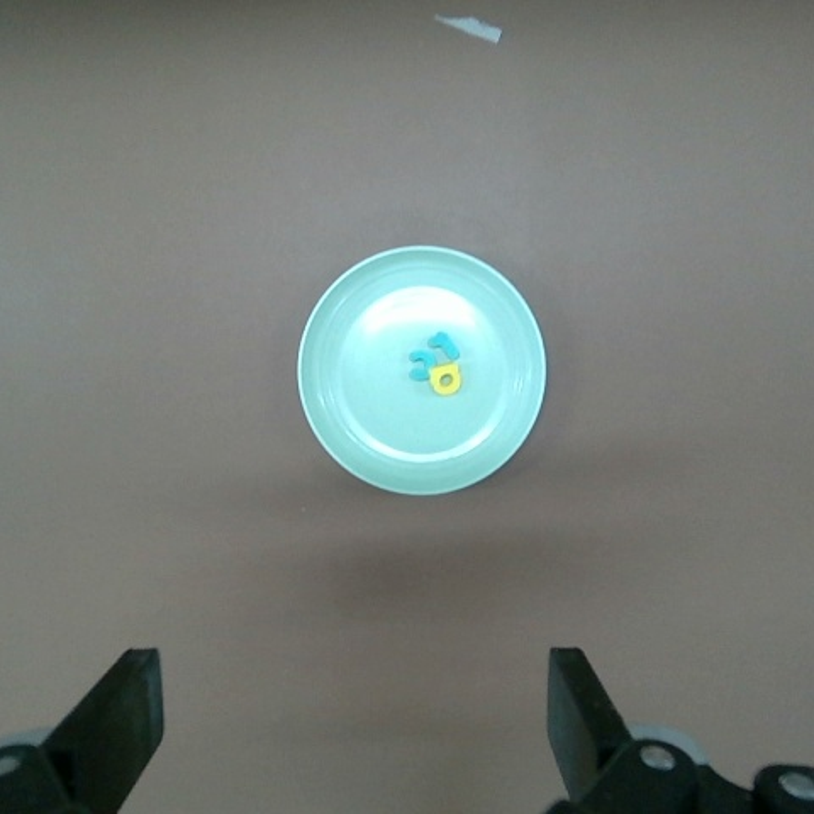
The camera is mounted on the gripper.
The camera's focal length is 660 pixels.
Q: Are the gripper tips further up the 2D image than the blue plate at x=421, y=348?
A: No.
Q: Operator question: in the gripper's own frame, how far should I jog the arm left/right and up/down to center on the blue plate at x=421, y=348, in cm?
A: Move 2.8 centimetres to the right and 8.3 centimetres up.
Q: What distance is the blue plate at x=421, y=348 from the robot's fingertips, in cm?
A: Around 39.5 centimetres to the blue plate at x=421, y=348.
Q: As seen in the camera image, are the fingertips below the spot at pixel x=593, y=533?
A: Yes.
